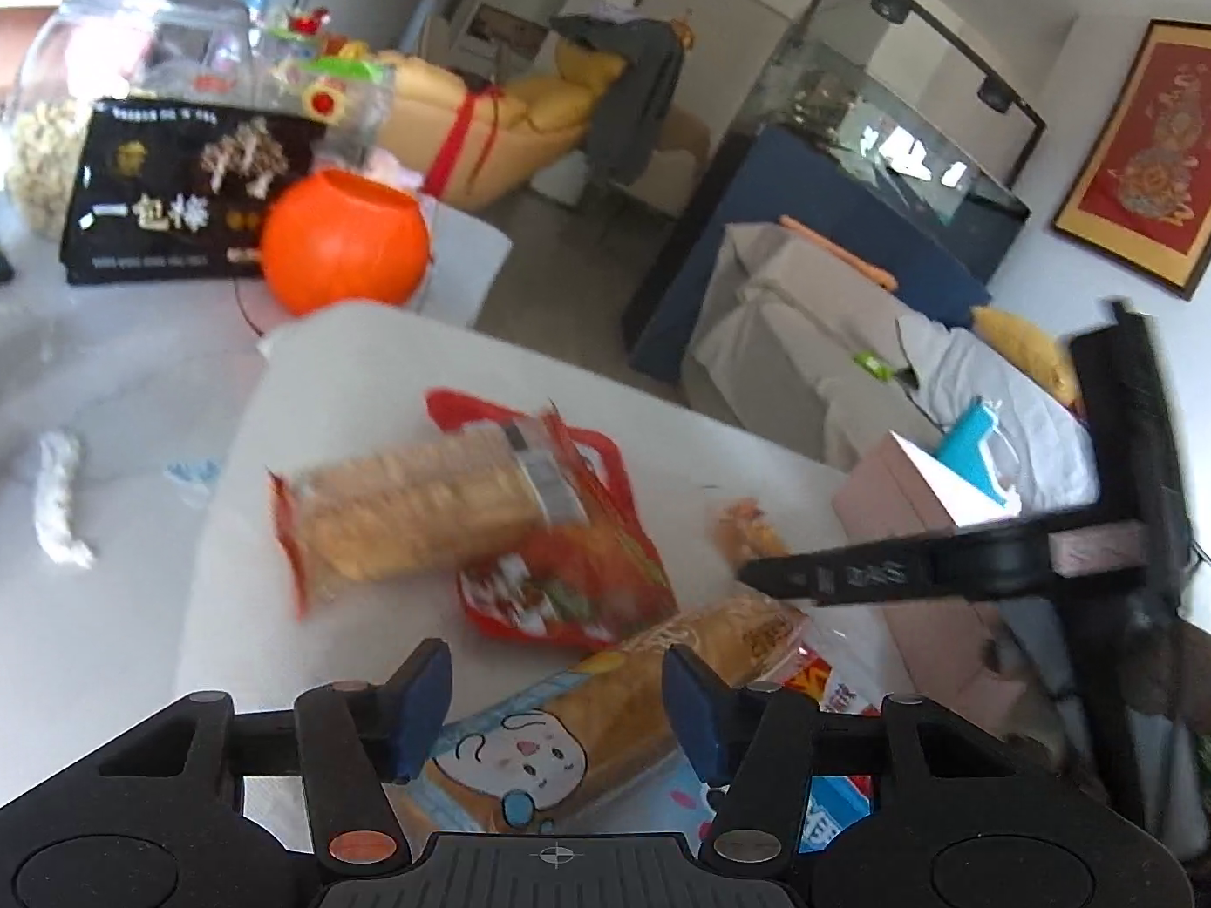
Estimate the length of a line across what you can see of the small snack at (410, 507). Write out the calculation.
True span: about 9.0 cm
Opposite edges: (281, 546), (562, 463)
Span in pixels = sqrt((562 - 281)^2 + (546 - 463)^2) = 293 px
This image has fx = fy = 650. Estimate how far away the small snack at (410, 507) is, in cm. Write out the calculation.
Depth = focal length * true span / span in pixels = 650 * 9.0 / 293 = 20.0 cm
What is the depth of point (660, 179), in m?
2.72
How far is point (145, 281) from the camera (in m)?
0.46
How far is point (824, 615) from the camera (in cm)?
30.4
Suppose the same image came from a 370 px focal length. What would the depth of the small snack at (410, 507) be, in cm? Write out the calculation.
Depth = focal length * true span / span in pixels = 370 * 9.0 / 293 = 11.4 cm
